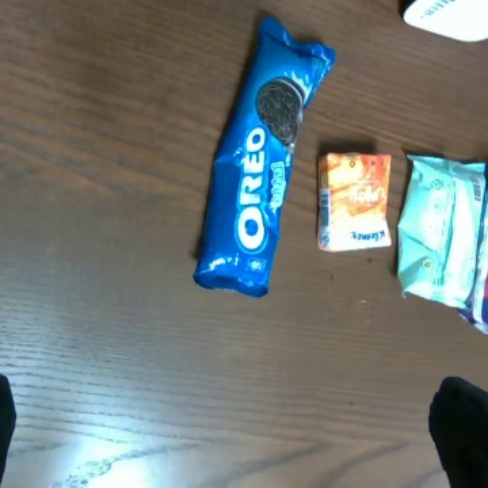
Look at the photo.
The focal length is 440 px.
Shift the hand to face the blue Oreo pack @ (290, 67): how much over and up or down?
right 0.049m / up 0.049m

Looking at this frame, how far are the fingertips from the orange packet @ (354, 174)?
roughly 0.271m

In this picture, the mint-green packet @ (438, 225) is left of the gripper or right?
right

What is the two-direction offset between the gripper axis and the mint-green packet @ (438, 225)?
right 0.179m / down 0.072m

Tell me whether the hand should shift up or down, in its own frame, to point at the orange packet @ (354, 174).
down

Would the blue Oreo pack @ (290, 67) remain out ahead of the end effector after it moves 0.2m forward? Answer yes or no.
yes

